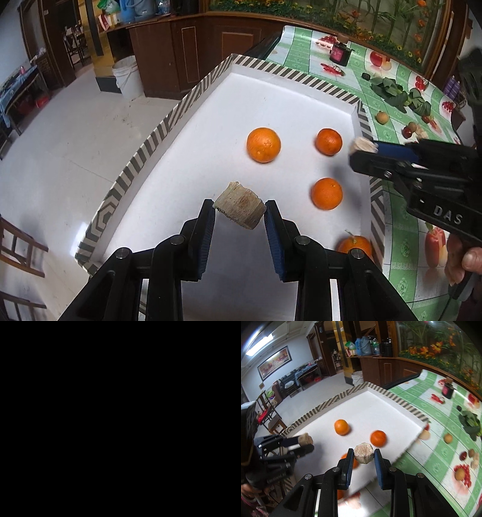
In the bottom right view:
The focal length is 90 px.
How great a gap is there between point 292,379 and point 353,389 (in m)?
4.16

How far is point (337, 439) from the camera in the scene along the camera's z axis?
207mm

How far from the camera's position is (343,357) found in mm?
1628

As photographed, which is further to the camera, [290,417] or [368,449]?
[290,417]

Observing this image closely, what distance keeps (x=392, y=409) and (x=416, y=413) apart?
70 millimetres

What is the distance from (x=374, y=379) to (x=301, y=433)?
145.9cm

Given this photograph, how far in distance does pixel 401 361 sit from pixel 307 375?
3.47 m

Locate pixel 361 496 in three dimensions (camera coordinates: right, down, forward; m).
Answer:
(-0.001, 0.118, 0.130)

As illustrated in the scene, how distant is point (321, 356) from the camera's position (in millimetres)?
2648

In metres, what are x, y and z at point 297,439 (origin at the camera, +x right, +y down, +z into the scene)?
(-0.133, 0.023, 0.157)

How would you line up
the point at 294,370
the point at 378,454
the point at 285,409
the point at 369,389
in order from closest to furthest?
1. the point at 378,454
2. the point at 369,389
3. the point at 285,409
4. the point at 294,370

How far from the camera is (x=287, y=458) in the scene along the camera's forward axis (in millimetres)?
100

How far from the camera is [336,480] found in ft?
0.22

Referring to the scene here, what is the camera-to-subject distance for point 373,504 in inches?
4.66

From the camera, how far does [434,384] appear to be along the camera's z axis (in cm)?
34.0

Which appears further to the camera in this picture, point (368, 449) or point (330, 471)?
point (368, 449)

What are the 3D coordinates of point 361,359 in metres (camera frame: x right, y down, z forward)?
(-0.006, -1.135, 1.239)

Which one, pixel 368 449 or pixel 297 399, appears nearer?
pixel 368 449

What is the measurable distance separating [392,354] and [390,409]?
1257mm

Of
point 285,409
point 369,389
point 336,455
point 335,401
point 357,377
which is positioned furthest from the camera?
point 285,409

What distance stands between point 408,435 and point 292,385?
13.340 feet

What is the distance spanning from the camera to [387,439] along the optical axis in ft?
0.63

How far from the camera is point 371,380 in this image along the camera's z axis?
144.4 cm
